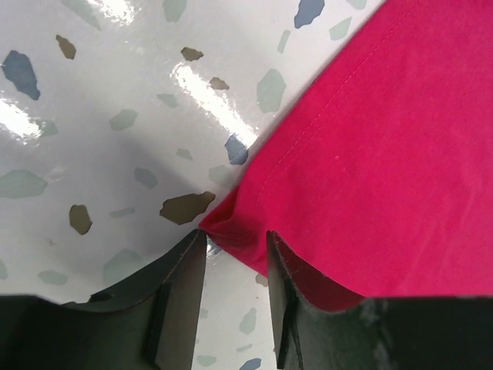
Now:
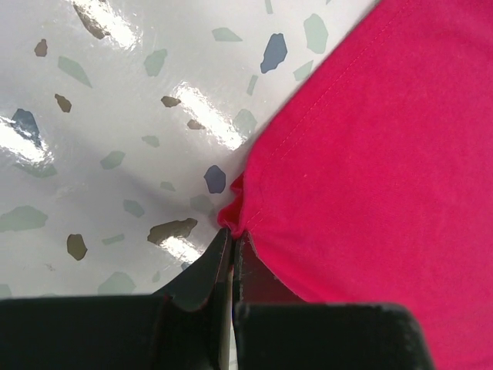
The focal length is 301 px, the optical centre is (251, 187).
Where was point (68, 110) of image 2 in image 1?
[72, 56]
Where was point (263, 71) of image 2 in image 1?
[297, 25]
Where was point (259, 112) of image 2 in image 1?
[289, 75]
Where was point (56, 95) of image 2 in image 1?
[58, 36]
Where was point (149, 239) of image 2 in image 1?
[161, 213]
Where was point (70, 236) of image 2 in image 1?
[73, 207]
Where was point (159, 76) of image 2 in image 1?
[180, 23]
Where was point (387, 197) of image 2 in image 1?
[415, 178]
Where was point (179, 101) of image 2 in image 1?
[201, 54]
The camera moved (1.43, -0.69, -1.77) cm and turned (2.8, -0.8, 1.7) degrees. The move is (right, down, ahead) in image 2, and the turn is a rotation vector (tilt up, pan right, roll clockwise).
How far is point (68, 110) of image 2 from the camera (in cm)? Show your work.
In image 1: (72, 56)
Lens distortion: small
Corrected for the turn = (72, 56) rotated by (-2.8, 0.8, -1.7) degrees = (78, 79)
Parallax in y = 79 - 110 = -31 px
Pixels from centre = 79 - 187 = -108 px
Depth = (focal length * move down - pixels from centre * move ahead) / parallax = (301 * (-0.69) - (-108) * (-1.77)) / (-31) = (-207.69 - 191.16) / (-31) = -398.85 / (-31) = 12.9 cm
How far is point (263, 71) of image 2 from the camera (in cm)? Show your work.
In image 1: (297, 25)
Lens distortion: small
Corrected for the turn = (297, 25) rotated by (-2.8, 0.8, -1.7) degrees = (296, 42)
Parallax in x = 296 - 263 = 33 px
Pixels from centre = 296 - 251 = 45 px
Depth = (focal length * move right - pixels from centre * move ahead) / parallax = (301 * 1.43 - 45 * (-1.77)) / 33 = (430.43 - (-79.65)) / 33 = 510.08 / 33 = 15.5 cm
